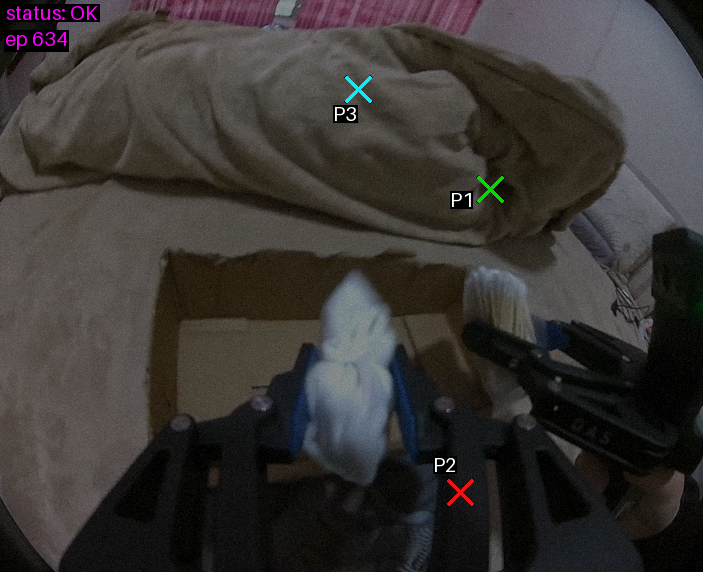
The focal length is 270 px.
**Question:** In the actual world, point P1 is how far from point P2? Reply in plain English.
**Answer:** I get 475 millimetres.

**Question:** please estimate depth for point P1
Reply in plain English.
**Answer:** Looks like 410 millimetres.

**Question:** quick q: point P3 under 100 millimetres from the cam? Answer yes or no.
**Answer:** No

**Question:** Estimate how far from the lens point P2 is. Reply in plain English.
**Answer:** It's roughly 44 millimetres from the lens.

